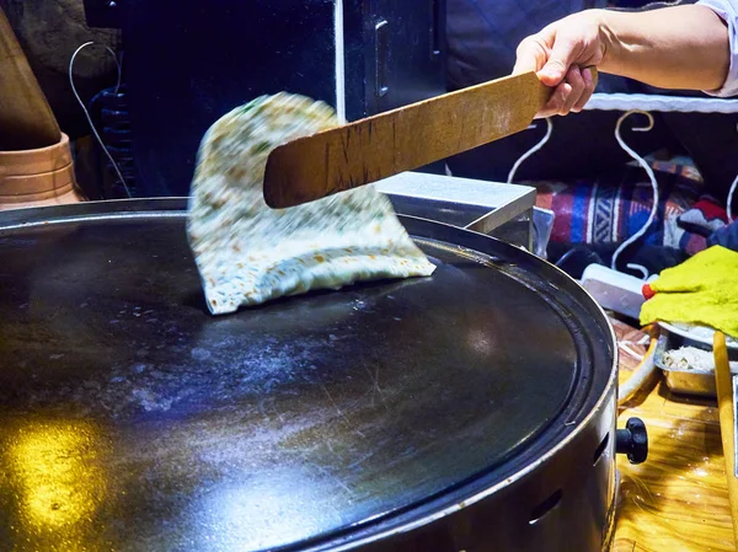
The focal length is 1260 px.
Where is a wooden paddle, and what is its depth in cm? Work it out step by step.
Position in the image: (402, 139)
Opposite edges: (265, 186), (594, 75)
Apparent size = sqrt((594 - 265)^2 + (186 - 75)^2) = 347 px
True size: about 33.0 cm
Depth = focal length * true size / apparent size = 1260 * 33.0 / 347 = 119.8 cm
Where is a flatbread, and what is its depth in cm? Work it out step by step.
Position in the image: (293, 234)
Opposite edges: (199, 162), (426, 276)
Apparent size = sqrt((426 - 199)^2 + (276 - 162)^2) = 254 px
True size: about 25.0 cm
Depth = focal length * true size / apparent size = 1260 * 25.0 / 254 = 124.0 cm
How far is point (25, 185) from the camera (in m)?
1.674
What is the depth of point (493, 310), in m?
1.243
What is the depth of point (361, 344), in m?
1.167
